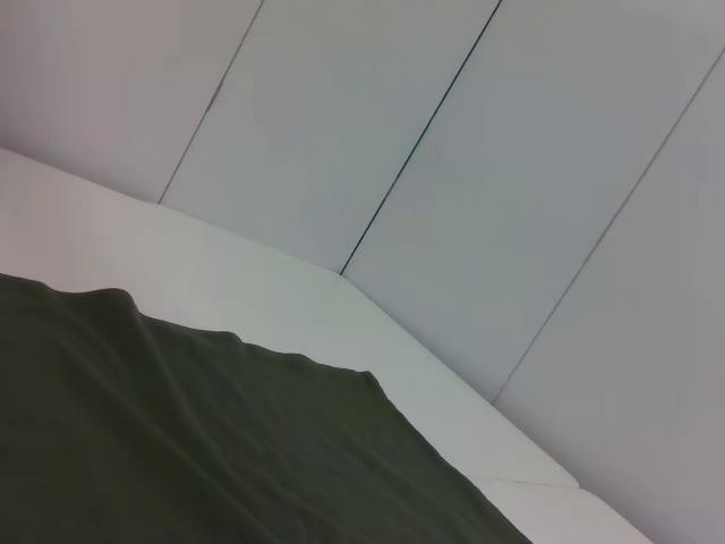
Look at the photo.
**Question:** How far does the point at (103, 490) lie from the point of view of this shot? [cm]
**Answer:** 36.4 cm

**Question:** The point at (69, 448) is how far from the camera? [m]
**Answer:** 0.381 m

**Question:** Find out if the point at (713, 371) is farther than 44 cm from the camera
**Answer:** Yes

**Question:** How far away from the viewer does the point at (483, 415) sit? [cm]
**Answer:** 92.4 cm

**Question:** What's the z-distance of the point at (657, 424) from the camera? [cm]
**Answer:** 88.5 cm

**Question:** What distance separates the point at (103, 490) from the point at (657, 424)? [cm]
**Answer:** 73.7 cm

